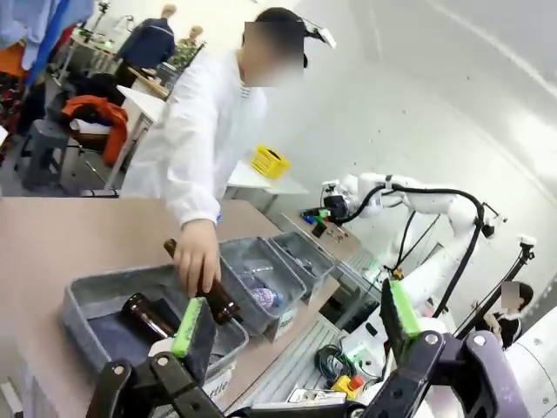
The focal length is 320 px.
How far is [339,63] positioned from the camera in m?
3.203

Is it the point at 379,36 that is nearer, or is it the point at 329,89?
the point at 379,36

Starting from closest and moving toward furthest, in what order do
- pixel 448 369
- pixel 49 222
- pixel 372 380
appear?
pixel 448 369 → pixel 49 222 → pixel 372 380

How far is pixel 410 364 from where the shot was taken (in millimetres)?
79

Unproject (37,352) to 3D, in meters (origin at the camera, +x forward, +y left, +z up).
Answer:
(0.323, 0.347, -0.198)

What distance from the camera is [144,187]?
3.337 ft

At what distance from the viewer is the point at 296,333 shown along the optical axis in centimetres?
80.2

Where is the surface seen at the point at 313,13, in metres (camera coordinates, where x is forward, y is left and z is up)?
(2.394, -0.299, 1.770)

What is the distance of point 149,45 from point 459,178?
11.852ft

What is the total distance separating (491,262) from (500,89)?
1817mm

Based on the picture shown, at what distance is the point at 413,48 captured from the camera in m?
2.547

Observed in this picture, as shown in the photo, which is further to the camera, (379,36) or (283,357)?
(379,36)

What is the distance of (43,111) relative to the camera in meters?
1.909

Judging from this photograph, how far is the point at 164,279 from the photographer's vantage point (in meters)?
0.613

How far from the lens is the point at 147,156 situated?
0.993 metres

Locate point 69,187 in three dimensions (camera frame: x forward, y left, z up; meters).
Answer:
(1.948, 1.543, 0.191)

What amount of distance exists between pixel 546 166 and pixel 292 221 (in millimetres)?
2528

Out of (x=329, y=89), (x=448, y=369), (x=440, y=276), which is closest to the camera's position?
(x=448, y=369)

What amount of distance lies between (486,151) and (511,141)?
331 mm

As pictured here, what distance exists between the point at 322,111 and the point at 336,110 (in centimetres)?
17.1

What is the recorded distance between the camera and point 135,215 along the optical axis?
2.623 feet

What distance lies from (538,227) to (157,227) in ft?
11.748
